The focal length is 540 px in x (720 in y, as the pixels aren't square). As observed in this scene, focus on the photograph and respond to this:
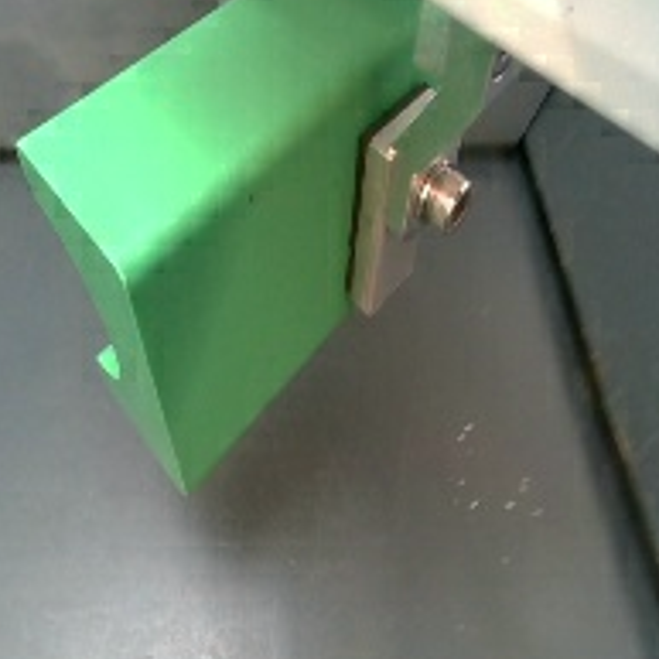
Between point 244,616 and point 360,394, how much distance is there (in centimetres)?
7.4

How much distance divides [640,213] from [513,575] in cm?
11.8

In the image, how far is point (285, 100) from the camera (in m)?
0.101

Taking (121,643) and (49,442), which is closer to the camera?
(121,643)

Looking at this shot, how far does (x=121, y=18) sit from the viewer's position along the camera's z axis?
23.1cm

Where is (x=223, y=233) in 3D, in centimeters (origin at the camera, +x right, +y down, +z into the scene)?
(-1.9, -1.3, 9.4)

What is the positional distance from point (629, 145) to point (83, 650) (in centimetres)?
24.8

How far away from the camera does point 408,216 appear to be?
0.128m

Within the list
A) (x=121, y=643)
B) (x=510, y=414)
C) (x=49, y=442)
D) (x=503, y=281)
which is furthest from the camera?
(x=503, y=281)

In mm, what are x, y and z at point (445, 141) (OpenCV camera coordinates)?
(27, -33, 126)

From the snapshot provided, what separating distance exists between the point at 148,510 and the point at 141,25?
0.523ft

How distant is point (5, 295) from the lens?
0.212 m

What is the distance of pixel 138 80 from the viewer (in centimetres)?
10.0

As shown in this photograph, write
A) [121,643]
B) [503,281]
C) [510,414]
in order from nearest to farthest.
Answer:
1. [121,643]
2. [510,414]
3. [503,281]

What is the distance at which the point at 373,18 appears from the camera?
0.115m

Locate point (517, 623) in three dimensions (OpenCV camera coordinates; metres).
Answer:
(0.061, 0.071, 0.177)

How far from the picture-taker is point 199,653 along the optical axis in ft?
0.534

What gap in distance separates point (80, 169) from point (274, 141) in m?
0.034

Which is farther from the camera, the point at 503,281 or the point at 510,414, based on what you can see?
the point at 503,281

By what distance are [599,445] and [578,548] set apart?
0.109ft

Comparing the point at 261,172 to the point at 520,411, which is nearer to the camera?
the point at 261,172

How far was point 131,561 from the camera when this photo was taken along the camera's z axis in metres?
0.172

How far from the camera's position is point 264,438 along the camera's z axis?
7.71 inches
